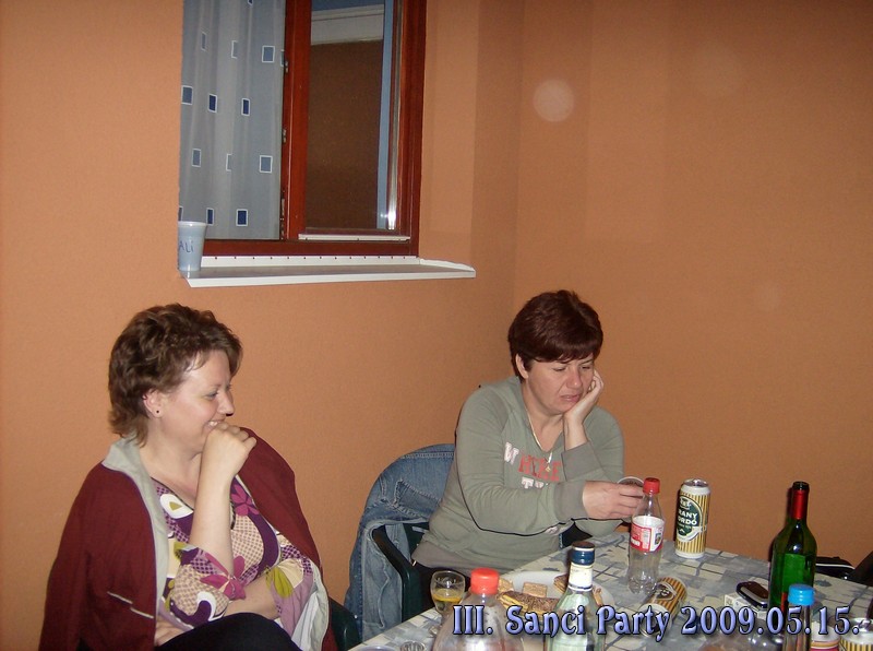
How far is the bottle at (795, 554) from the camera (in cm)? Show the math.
Endpoints: (794, 482), (785, 609)
Physical size: about 23.7 cm
Size in pixels = sqrt((794 - 785)^2 + (609 - 482)^2) = 127 px
Focal length: about 900 px
Depth = focal length * physical size / size in pixels = 900 * 23.7 / 127 = 168.0 cm
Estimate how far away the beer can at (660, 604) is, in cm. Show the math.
Endpoints: (681, 581), (652, 627)
Physical size: about 10.2 cm
Size in pixels = sqrt((681 - 652)^2 + (627 - 581)^2) = 54 px
Depth = focal length * physical size / size in pixels = 900 * 10.2 / 54 = 170.0 cm
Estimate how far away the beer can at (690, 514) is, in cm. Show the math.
Endpoints: (695, 478), (687, 559)
Physical size: about 18.5 cm
Size in pixels = sqrt((695 - 687)^2 + (559 - 478)^2) = 81 px
Depth = focal length * physical size / size in pixels = 900 * 18.5 / 81 = 205.6 cm
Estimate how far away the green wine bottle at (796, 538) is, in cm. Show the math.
Endpoints: (793, 482), (784, 610)
Physical size: about 23.7 cm
Size in pixels = sqrt((793 - 784)^2 + (610 - 482)^2) = 128 px
Depth = focal length * physical size / size in pixels = 900 * 23.7 / 128 = 166.6 cm
